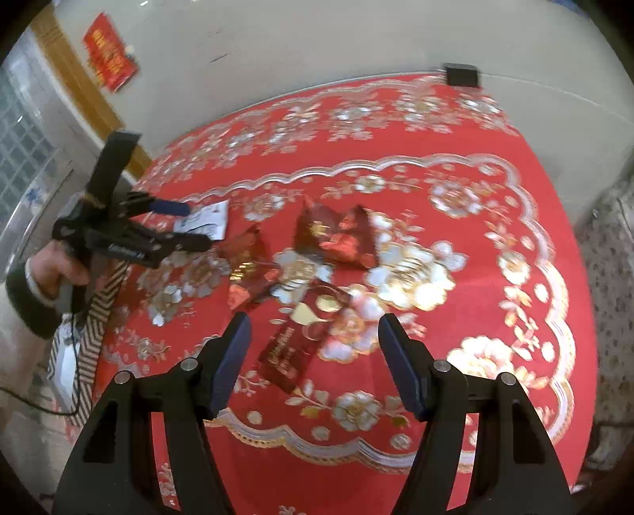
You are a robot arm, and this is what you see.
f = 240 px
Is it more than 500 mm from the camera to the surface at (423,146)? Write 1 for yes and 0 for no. 0
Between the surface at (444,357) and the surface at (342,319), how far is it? 78 mm
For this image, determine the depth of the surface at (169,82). 451 mm
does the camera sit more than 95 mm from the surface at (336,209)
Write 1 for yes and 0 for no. 1
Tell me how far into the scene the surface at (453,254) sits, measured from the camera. 166 mm
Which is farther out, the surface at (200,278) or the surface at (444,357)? the surface at (200,278)
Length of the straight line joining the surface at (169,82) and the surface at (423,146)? 669 mm
